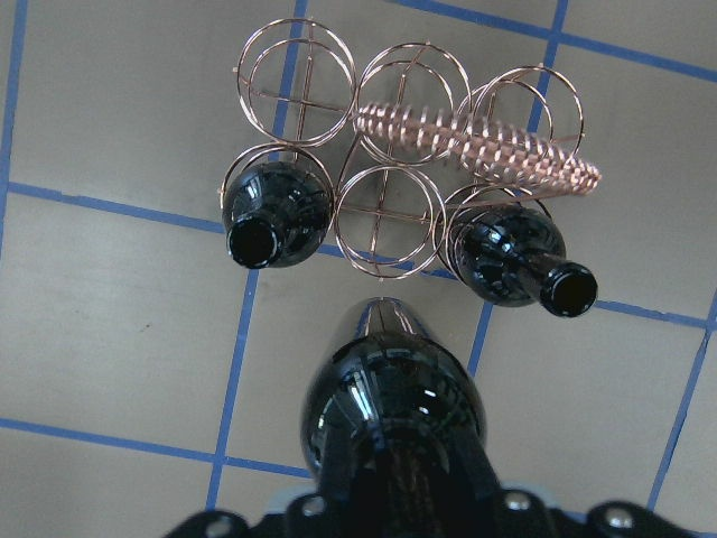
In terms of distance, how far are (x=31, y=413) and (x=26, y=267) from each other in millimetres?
152

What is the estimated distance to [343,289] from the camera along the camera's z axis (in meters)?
0.518

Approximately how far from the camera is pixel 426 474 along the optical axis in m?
0.134

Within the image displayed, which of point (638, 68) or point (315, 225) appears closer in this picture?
point (315, 225)

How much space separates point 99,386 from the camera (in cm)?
52.4

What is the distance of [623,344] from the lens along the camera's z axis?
0.542 metres

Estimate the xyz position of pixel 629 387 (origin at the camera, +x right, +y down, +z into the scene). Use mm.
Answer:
(281, 130, 551)

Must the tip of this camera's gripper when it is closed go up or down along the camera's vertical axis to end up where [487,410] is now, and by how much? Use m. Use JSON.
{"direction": "down", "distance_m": 0.093}

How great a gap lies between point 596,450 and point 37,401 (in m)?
0.590

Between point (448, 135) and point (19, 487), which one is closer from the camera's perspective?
point (448, 135)

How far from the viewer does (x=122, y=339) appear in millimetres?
516

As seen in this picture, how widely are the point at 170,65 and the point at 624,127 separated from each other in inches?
17.07

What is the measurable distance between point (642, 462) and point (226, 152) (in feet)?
1.800

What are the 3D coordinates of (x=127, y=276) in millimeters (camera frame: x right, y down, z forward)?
(-233, 11, 505)

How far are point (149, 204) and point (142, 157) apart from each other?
4.4 centimetres

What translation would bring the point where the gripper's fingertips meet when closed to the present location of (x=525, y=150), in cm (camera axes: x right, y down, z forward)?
(4.7, -10.1, 2.5)

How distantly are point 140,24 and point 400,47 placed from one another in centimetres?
23.6

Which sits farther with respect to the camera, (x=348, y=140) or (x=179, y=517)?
(x=179, y=517)

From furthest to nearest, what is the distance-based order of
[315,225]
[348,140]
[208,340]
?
[208,340] > [348,140] > [315,225]

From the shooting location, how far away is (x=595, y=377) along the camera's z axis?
54.7 cm

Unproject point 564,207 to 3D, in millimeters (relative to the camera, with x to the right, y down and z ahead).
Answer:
(197, -57, 513)

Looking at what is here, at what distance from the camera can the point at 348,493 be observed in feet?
0.398

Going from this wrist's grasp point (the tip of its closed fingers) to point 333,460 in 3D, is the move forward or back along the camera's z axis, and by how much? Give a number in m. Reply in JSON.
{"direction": "back", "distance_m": 0.023}

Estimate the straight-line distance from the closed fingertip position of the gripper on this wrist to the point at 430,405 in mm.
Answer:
21

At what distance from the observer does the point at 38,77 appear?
0.469m

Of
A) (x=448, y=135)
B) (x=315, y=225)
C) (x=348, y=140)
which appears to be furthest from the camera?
(x=348, y=140)

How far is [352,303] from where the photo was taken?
52.1cm
